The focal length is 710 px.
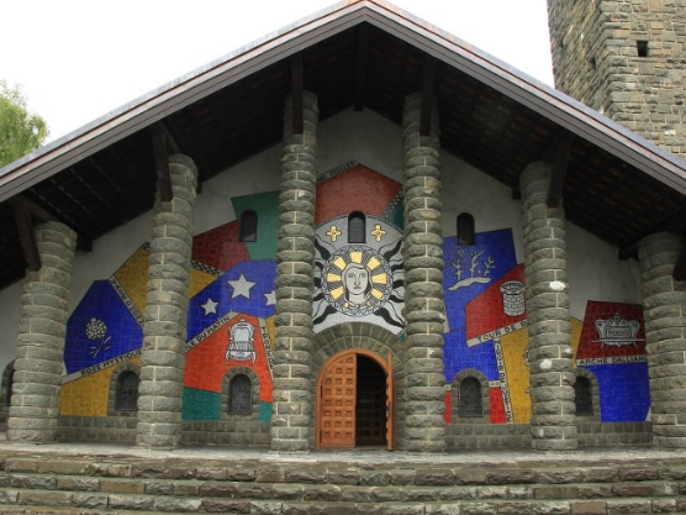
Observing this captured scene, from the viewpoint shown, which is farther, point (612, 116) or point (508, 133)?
point (612, 116)

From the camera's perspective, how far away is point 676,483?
1025cm

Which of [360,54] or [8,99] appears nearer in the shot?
[360,54]

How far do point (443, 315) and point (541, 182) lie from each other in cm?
343

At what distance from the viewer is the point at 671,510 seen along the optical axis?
9929 mm

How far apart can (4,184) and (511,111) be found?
939 cm

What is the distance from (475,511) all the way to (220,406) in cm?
664

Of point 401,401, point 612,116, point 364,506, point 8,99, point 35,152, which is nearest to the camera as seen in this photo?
point 364,506

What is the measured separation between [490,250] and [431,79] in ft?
13.7

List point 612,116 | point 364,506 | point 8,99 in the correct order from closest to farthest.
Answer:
1. point 364,506
2. point 612,116
3. point 8,99

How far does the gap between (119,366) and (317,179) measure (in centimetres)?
587

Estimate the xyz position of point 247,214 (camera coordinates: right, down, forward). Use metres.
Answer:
(-2.14, -0.97, 15.96)

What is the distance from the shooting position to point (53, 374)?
44.4ft

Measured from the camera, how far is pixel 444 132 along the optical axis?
15.9 m

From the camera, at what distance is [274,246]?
15.7 meters

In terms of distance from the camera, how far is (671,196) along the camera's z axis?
1348cm

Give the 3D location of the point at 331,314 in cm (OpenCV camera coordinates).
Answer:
(-25, 121, 1516)

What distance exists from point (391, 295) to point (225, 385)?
13.1 ft

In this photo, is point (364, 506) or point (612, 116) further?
point (612, 116)

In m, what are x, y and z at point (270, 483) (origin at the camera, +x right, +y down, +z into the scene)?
(-1.02, 3.18, 10.05)

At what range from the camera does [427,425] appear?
42.5 ft

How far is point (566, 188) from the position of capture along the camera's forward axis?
15.2m

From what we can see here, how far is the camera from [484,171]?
16.4 m
